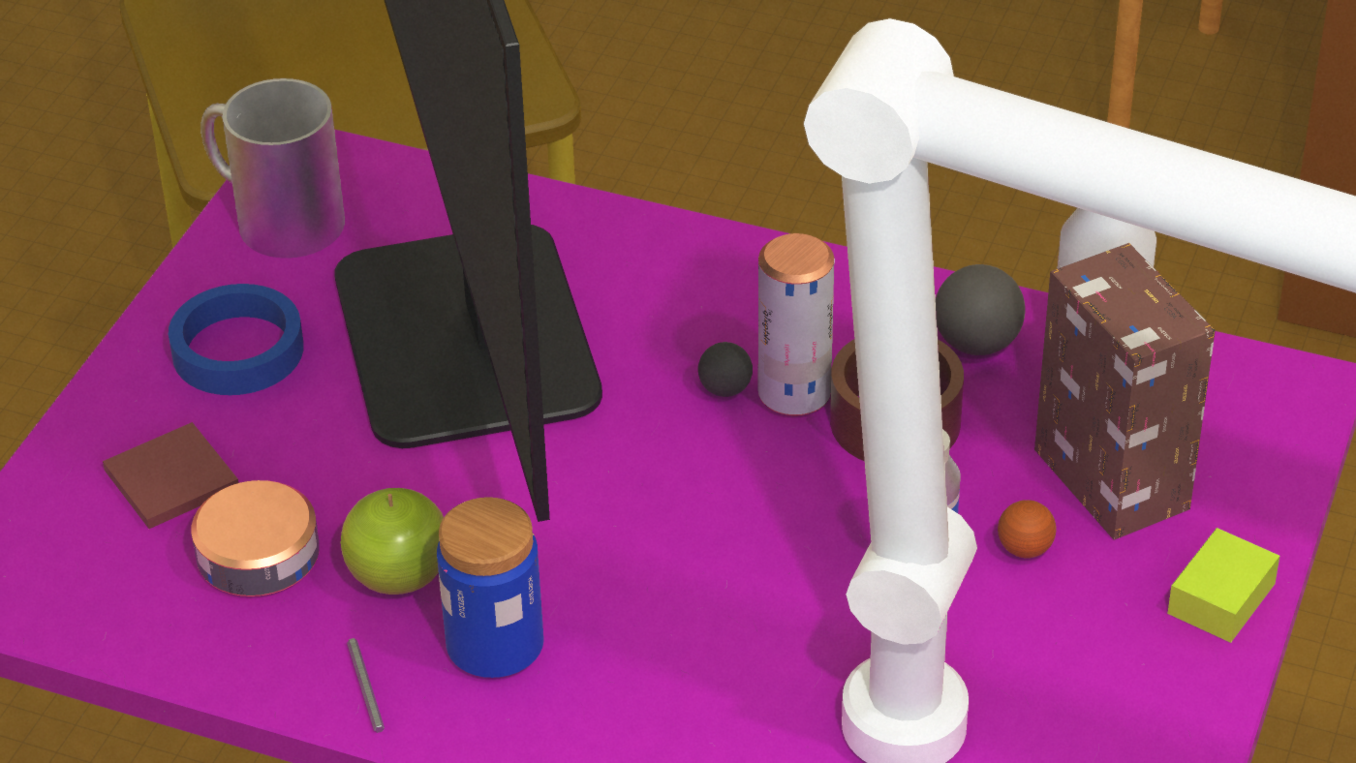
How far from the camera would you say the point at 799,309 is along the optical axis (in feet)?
6.884

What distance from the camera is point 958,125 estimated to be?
158.8cm

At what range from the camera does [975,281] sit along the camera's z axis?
217.8 centimetres

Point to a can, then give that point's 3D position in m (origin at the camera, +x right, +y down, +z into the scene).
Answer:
(255, 537), at (-0.287, 0.106, 2.042)

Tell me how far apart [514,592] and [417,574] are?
0.345 feet

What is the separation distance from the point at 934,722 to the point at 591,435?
38.1 centimetres

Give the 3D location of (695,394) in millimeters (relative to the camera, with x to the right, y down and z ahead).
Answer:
(13, 10, 2191)

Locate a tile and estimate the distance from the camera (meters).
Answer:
(169, 474), 2.125 meters

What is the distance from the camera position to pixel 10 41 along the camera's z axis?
4.128 meters

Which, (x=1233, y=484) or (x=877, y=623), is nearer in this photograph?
(x=877, y=623)

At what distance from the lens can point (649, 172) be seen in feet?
12.771

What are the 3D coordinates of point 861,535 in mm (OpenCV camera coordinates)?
(127, 107, 2083)

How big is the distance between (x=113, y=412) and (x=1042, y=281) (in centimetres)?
176.6

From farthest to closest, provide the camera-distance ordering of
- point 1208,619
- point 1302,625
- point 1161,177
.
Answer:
point 1302,625 > point 1208,619 > point 1161,177

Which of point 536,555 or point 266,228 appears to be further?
point 266,228

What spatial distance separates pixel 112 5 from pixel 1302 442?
2453mm

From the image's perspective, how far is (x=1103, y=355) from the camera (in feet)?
6.556

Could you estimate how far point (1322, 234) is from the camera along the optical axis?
1.538 meters

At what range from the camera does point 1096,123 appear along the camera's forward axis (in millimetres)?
1581
